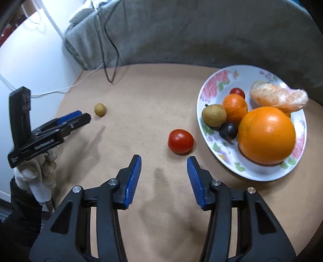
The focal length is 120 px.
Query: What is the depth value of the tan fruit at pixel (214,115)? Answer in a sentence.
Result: The camera sees the tan fruit at pixel (214,115) at a depth of 12.8cm.
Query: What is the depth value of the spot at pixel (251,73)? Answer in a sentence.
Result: The camera sees the spot at pixel (251,73) at a depth of 15.4cm.
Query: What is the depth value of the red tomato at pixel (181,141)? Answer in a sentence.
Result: The camera sees the red tomato at pixel (181,141) at a depth of 14.4cm.
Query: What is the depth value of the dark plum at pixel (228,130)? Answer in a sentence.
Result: The camera sees the dark plum at pixel (228,130) at a depth of 12.6cm.
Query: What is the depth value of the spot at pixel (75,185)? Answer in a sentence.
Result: The camera sees the spot at pixel (75,185) at a depth of 17.4cm.
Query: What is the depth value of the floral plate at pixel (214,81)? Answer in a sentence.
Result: The camera sees the floral plate at pixel (214,81) at a depth of 16.8cm.
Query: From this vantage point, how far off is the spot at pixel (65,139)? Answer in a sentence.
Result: The spot at pixel (65,139) appears at a camera distance of 24.2cm.
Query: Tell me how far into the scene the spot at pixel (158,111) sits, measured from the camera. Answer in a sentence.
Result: From where the picture was taken, the spot at pixel (158,111) is about 20.3cm away.
